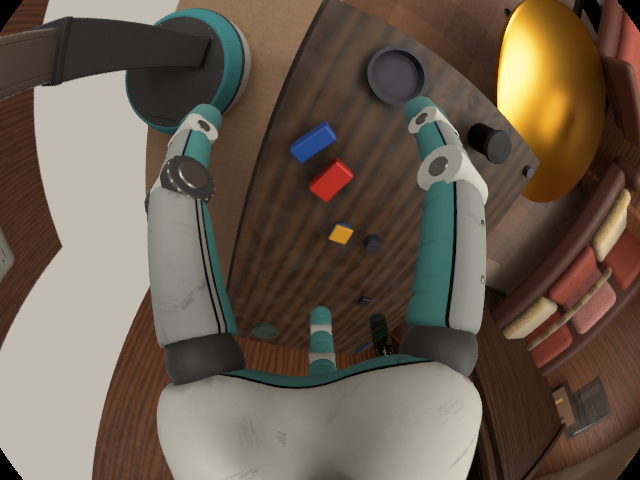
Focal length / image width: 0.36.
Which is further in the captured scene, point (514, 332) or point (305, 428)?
point (514, 332)

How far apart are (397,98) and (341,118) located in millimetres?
102

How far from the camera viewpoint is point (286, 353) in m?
1.784

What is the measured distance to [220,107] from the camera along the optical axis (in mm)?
786

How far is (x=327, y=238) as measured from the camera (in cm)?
50.2

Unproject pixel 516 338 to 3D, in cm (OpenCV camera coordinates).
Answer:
(196.6, 98.6, 155.4)

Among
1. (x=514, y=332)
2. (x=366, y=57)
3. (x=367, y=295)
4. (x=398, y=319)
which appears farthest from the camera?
(x=514, y=332)

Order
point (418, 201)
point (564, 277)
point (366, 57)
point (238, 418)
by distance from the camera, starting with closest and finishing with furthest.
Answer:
point (238, 418) → point (366, 57) → point (418, 201) → point (564, 277)

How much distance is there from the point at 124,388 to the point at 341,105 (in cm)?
198.3

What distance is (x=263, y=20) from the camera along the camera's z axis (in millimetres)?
694

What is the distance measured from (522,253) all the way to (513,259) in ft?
0.438

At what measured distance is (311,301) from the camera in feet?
2.123

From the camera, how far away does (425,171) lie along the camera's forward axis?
64 mm

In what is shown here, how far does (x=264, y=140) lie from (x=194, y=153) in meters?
0.379

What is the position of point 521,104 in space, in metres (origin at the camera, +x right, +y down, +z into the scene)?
(0.806, -0.542, 0.550)

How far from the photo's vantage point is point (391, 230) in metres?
0.495

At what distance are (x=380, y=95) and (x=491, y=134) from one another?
204mm

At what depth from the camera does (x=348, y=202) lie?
44.6 cm

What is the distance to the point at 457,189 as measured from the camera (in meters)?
0.051

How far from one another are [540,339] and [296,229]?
2636 millimetres

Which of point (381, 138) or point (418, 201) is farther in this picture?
point (418, 201)

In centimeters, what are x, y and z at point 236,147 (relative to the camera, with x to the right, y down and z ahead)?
(-44.7, -49.5, 110.9)

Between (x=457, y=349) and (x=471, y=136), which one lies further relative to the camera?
(x=471, y=136)
